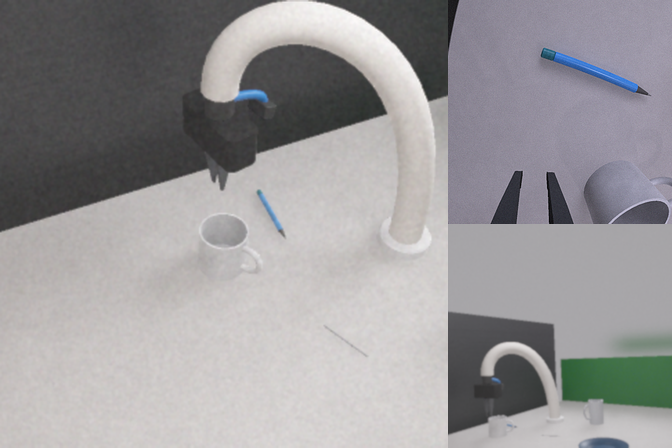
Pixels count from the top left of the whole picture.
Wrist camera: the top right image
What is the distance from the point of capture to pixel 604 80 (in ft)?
0.60

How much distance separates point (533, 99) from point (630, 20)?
135 mm

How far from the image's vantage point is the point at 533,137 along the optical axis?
0.634 ft

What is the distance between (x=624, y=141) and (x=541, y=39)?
0.14m

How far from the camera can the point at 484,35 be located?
16.3 centimetres

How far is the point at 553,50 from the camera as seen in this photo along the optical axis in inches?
6.62

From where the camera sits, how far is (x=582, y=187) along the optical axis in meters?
0.22

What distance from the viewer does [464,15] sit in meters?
0.15

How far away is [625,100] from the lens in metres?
0.20

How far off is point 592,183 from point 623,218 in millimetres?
73

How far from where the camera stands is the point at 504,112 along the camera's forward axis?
0.18 meters

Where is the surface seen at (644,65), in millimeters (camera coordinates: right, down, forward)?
(95, -51, 189)

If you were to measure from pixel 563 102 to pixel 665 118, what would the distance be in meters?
0.13

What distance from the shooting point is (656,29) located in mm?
182

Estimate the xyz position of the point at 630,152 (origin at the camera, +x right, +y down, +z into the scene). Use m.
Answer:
(0.086, 0.048, 0.212)

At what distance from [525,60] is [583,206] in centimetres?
19.4

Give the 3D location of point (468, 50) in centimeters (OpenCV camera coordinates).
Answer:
(-9.1, -6.2, 16.5)
